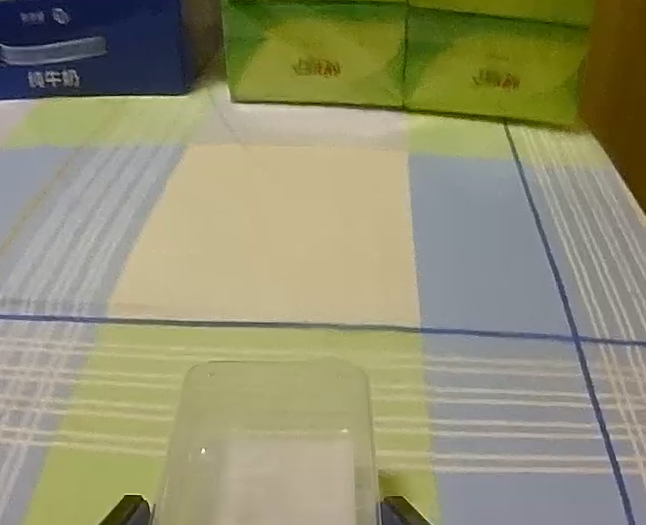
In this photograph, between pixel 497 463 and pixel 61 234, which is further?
pixel 61 234

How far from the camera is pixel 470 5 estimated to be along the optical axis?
43.3cm

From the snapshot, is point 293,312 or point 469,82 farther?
point 469,82

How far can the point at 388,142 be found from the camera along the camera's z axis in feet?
1.474

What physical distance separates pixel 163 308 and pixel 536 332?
0.586 feet

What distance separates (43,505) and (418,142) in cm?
34.0

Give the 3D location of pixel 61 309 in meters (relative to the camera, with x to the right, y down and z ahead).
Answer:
(-0.127, 0.021, 0.303)

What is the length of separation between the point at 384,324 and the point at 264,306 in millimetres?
57

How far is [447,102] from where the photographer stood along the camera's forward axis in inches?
18.91

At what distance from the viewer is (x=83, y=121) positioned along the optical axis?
474 millimetres

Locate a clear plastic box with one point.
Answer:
(270, 510)

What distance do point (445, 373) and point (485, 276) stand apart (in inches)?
2.98

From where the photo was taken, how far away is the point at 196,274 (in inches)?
12.85

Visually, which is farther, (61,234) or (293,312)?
(61,234)

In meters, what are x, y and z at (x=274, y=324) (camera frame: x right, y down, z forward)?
(-0.022, 0.028, 0.301)

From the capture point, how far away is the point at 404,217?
37.4cm

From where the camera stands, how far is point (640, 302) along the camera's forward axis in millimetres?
324

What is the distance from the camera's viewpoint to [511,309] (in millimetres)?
313
